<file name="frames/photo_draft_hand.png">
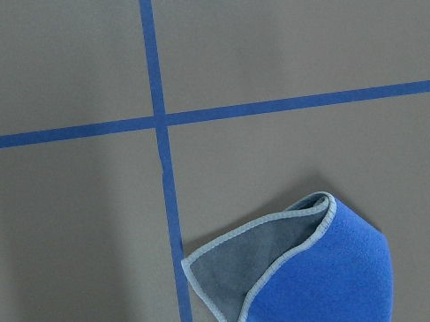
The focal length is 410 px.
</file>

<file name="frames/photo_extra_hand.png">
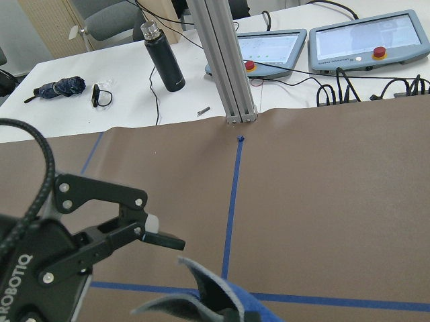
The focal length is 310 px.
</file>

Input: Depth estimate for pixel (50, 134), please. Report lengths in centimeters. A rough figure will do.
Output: 111
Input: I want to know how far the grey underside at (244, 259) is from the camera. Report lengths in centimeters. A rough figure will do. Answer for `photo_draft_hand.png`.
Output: 35
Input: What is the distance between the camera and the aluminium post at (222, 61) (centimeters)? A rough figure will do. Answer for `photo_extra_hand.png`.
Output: 58
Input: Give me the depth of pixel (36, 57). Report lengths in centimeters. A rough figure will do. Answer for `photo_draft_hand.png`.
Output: 33
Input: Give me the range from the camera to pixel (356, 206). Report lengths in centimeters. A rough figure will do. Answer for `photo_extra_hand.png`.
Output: 51
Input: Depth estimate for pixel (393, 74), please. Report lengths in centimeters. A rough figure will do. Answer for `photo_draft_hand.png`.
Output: 36
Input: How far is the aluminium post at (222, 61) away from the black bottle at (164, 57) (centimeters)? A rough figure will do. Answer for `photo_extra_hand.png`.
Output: 45
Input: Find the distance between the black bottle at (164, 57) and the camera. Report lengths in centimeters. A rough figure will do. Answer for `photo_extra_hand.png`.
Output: 98
